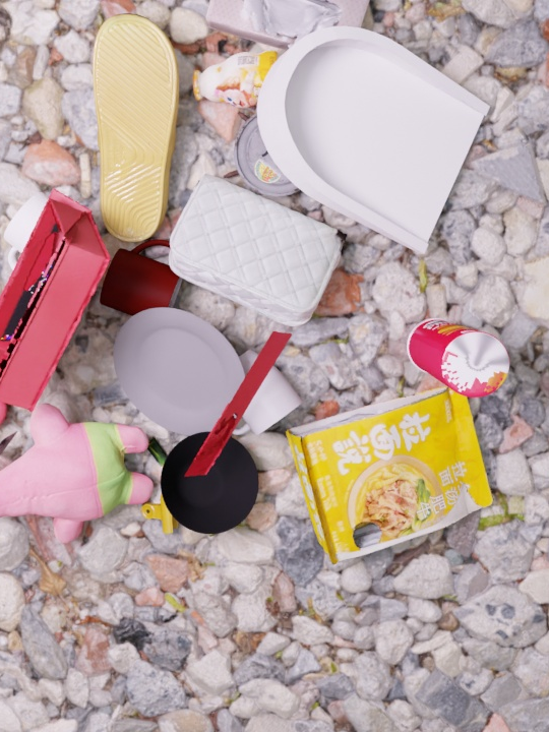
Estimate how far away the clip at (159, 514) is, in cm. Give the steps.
Edge pixels: (151, 502), (169, 534)
Actual span parallel to the image plane ~ 4.7 cm
Apparent span = sqrt((169 - 151)**2 + (534 - 502)**2) = 37 px
Focal length ~ 930 px
Depth = focal length * actual span / apparent span = 930 * 4.7 / 37 = 118.1 cm
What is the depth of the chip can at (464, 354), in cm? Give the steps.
Edge pixels: (411, 332), (505, 379)
Actual span parallel to the image plane ~ 11.7 cm
Apparent span = sqrt((505 - 411)**2 + (379 - 332)**2) = 105 px
Depth = focal length * actual span / apparent span = 930 * 11.7 / 105 = 103.6 cm
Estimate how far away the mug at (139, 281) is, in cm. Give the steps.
Edge pixels: (102, 281), (180, 281)
Actual span parallel to the image plane ~ 9.5 cm
Apparent span = 180 - 102 = 78 px
Depth = focal length * actual span / apparent span = 930 * 9.5 / 78 = 113.3 cm
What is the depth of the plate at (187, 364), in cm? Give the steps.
Edge pixels: (117, 332), (229, 402)
Actual span parallel to the image plane ~ 16.0 cm
Apparent span = sqrt((229 - 117)**2 + (402 - 332)**2) = 132 px
Depth = focal length * actual span / apparent span = 930 * 16.0 / 132 = 112.7 cm
